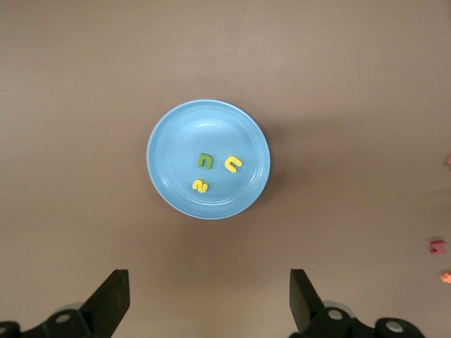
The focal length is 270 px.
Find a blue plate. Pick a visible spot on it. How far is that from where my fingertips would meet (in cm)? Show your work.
Where the fingertips would meet: pixel (210, 275), depth ≈ 16.4 cm
Blue plate: pixel (213, 128), depth ≈ 43.7 cm
Forward = object depth - fingertip depth = 43.7 - 16.4 = 27.3 cm
Right of the fingertips ≈ -1.2 cm
Down from the fingertips ≈ -13.2 cm
Total distance = √(forward² + right² + down²) = √(27.3² + (-1.2)² + (-13.2)²) = 30.3 cm
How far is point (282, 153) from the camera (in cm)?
44.9
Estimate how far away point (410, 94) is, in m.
0.411
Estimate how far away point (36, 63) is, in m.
0.432
